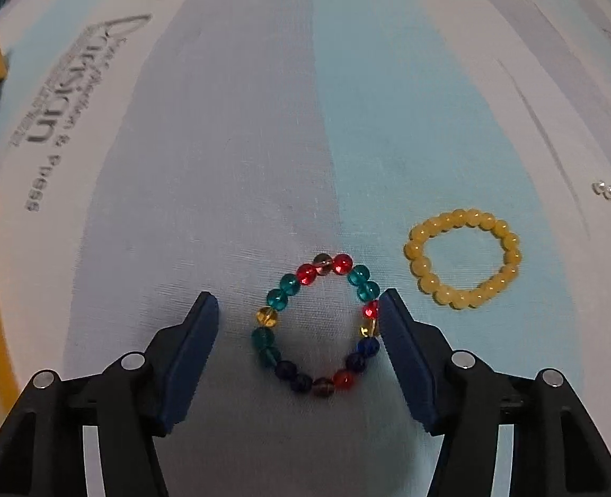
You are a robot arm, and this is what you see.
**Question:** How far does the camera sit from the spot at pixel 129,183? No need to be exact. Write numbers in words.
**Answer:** One hundred seventy millimetres

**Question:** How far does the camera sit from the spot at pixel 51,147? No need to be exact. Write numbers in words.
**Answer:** One hundred seventy-nine millimetres

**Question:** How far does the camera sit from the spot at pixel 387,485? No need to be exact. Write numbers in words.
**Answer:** One hundred nineteen millimetres

